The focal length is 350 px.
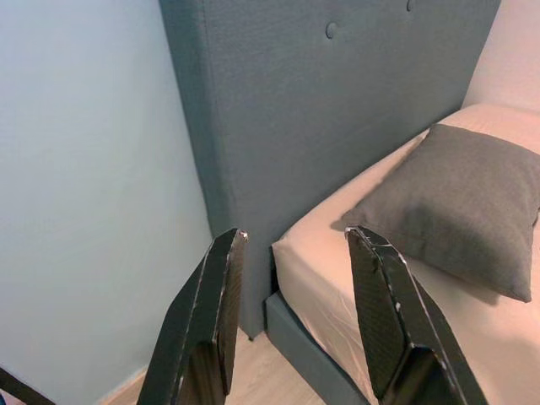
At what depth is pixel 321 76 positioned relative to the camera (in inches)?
21.26

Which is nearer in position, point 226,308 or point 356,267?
point 226,308

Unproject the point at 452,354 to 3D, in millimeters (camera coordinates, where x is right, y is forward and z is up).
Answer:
(34, 65, -29)

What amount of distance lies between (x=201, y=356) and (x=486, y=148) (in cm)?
73.2

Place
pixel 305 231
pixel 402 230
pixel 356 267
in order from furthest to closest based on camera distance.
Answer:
pixel 305 231 → pixel 402 230 → pixel 356 267

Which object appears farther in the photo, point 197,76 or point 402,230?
point 402,230

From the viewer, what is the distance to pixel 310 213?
2.327 feet

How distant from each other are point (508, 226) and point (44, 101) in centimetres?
65.0

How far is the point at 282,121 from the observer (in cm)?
52.9

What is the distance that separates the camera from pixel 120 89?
1.484 feet

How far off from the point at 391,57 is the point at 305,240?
1.264ft

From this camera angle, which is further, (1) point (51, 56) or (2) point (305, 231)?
(2) point (305, 231)

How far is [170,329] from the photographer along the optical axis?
69 mm

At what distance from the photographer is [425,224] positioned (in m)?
0.54

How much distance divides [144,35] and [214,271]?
0.45 m

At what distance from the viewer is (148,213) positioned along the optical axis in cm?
58.8

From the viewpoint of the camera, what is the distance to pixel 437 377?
0.207ft

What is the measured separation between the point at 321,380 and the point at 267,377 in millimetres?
165

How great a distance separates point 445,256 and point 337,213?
0.23 m

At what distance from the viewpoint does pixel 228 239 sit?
0.312ft

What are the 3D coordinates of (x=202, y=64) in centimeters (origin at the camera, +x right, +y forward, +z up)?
(-8.2, 40.6, 16.4)

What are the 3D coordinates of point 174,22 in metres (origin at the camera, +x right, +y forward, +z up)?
(-0.117, 0.412, 0.218)

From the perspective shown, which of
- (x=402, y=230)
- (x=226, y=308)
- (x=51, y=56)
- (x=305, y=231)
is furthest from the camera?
(x=305, y=231)
